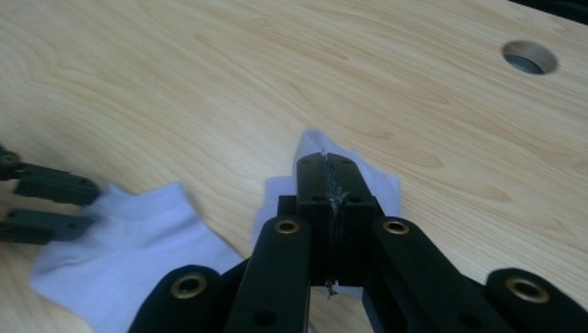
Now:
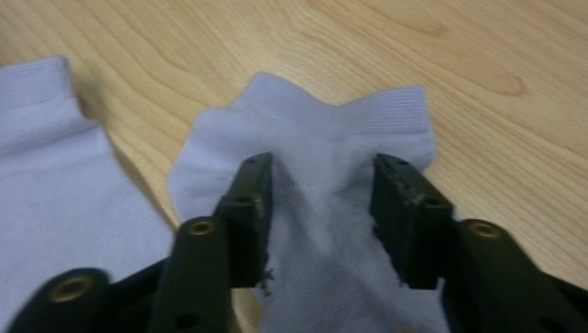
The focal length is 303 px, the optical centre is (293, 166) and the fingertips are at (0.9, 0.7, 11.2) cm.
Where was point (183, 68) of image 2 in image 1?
[244, 177]
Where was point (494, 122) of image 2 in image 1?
[427, 184]
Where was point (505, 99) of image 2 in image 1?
[430, 169]
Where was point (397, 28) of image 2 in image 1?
[363, 137]
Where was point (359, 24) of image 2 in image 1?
[342, 137]
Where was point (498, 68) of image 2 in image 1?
[423, 153]
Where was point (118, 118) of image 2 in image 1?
[211, 211]
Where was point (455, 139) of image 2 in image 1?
[408, 196]
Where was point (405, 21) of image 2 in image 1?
[367, 132]
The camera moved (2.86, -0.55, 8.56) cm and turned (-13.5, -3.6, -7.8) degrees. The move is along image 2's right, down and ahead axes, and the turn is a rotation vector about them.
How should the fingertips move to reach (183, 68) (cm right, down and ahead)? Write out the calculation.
Match in image 1: (244, 177)
Lens distortion: small
Without the rotation = (244, 177) rotated by (13.5, 3.6, 7.8) degrees = (266, 100)
Shift in x = 266 − 183 = 83 px
Pixels from centre = 266 − 293 = -27 px
Depth = (focal length × move right − pixels from centre × move ahead) / shift = (303 × 2.86 − (-27) × 8.56) / 83 = (866.58 − (-231.12)) / 83 = 1097.7 / 83 = 13.2 cm
Right of the camera = (x − centre x) × depth / focal length = (183 − 293) × 13.2 / 303 = -4.8 cm
Down from the camera = (y − centre y) × depth / focal length = (68 − 166) × 13.2 / 303 = -4.3 cm
Offset = (right, down, depth) − fingertips = (-4.8, -4.3, 13.2) − (0.9, 0.7, 11.2) = (-5.7, -5.0, 2.0) cm
Between the fingers? no
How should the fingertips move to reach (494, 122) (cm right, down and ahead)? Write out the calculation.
Match in image 1: (427, 184)
Lens distortion: small
Without the rotation = (427, 184) rotated by (13.5, 3.6, 7.8) degrees = (453, 132)
Shift in x = 453 − 494 = -41 px
Pixels from centre = 453 − 293 = 160 px
Depth = (focal length × move right − pixels from centre × move ahead) / shift = (303 × 2.86 − 160 × 8.56) / (-41) = (866.58 − 1369.6) / (-41) = -503.02 / (-41) = 12.3 cm
Right of the camera = (x − centre x) × depth / focal length = (494 − 293) × 12.3 / 303 = 8.2 cm
Down from the camera = (y − centre y) × depth / focal length = (122 − 166) × 12.3 / 303 = -1.8 cm
Offset = (right, down, depth) − fingertips = (8.2, -1.8, 12.3) − (0.9, 0.7, 11.2) = (7.3, -2.5, 1.1) cm
Between the fingers? no
